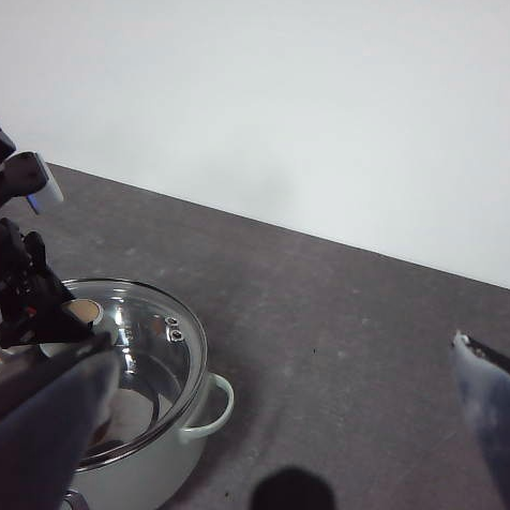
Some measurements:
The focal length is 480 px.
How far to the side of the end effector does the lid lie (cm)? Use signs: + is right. -14.0
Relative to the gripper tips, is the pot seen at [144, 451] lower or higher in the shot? lower
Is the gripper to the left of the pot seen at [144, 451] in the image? no
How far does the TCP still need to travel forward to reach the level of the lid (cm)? 35.4
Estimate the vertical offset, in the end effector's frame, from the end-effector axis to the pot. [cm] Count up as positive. -23.8
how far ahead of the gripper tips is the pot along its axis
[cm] 21.0
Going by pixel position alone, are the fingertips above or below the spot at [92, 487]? above
